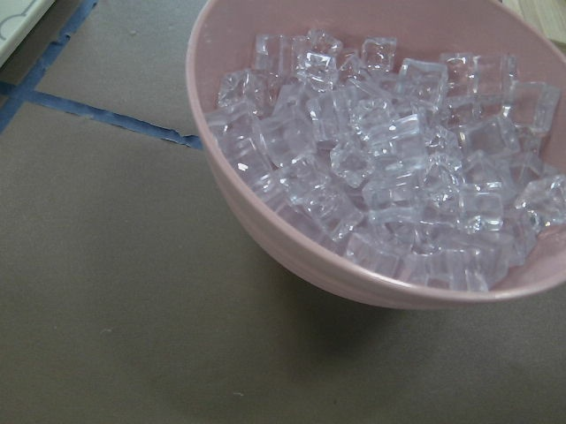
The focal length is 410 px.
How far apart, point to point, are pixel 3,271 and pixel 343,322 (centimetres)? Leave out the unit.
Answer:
17.9
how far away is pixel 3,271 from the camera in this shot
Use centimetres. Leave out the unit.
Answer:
20.8
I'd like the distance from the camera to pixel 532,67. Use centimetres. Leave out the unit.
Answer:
23.3
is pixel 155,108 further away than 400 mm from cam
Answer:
No.
